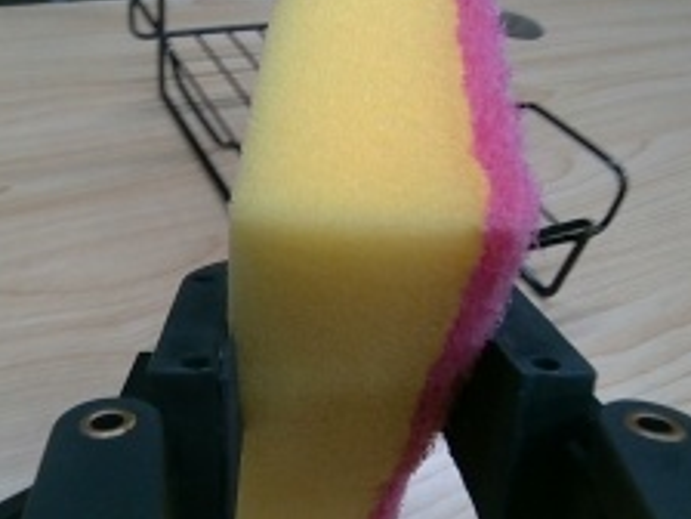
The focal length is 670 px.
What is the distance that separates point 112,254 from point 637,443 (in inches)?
9.03

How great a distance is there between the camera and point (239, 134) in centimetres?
34.1

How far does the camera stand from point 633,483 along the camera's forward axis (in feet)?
0.21

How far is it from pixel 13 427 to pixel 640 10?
0.57 metres

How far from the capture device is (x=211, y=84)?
37.0 centimetres

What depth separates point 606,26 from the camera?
54.0 centimetres

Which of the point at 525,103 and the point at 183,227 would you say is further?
the point at 525,103

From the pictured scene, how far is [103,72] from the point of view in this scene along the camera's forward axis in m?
0.36

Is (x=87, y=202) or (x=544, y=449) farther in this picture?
(x=87, y=202)

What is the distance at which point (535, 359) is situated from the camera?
0.257 feet

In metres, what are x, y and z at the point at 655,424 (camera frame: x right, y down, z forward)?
(0.032, 0.017, 0.074)

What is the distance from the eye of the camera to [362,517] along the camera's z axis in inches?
3.95

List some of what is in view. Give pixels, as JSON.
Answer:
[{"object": "sponge", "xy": [368, 217]}]

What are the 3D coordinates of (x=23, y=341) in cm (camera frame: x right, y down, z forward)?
(-11.3, 2.9, 22.3)

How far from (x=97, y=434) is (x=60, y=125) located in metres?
0.29

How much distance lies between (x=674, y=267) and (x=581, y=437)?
28.2cm

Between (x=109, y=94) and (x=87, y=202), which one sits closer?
(x=87, y=202)

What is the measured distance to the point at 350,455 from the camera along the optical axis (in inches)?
3.52
